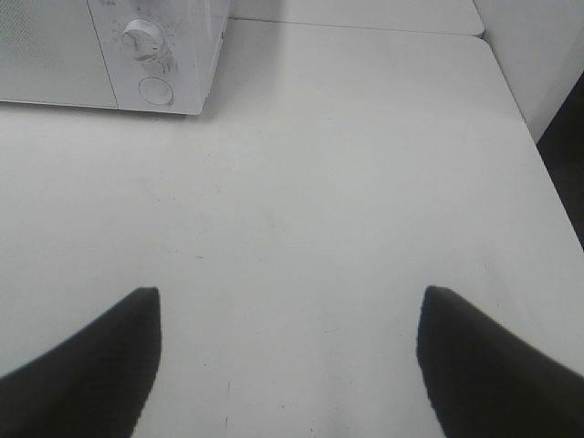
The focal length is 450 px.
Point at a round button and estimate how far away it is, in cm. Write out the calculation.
Position in the image: (155, 90)
Opposite edges: (140, 91), (172, 91)
Size in pixels = 172 − 140 = 32 px
Actual size ≈ 3.4 cm
Distance from the camera = focal length × actual size / size in pixels = 450 × 3.4 / 32 = 47.8 cm
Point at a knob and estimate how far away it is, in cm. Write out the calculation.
Position in the image: (142, 36)
Opposite edges: (126, 48), (161, 31)
Size in pixels = √((161 − 126)² + (48 − 31)²) = 39 px
Actual size ≈ 3.7 cm
Distance from the camera = focal length × actual size / size in pixels = 450 × 3.7 / 39 = 42.7 cm
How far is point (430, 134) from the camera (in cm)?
54.3
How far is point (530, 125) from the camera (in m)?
0.572
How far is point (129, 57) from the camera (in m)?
0.460
